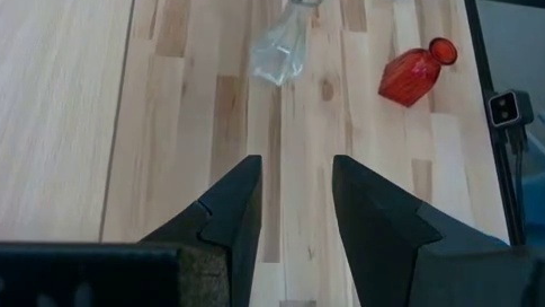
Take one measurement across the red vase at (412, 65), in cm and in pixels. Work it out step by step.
Actual size ≈ 5.8 cm
Edge pixels: (401, 54), (433, 86)
Size in the image = √((433 − 401)² + (86 − 54)²) = 45 px
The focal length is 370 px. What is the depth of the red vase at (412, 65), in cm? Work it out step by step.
Depth = focal length × actual size ÷ size in the image = 370 × 5.8 ÷ 45 = 47.7 cm
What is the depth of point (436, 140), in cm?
51.7
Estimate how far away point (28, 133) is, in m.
0.282
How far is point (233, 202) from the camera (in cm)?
7.4
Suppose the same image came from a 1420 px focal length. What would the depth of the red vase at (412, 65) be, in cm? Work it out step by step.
Depth = focal length × actual size ÷ size in the image = 1420 × 5.8 ÷ 45 = 183.0 cm
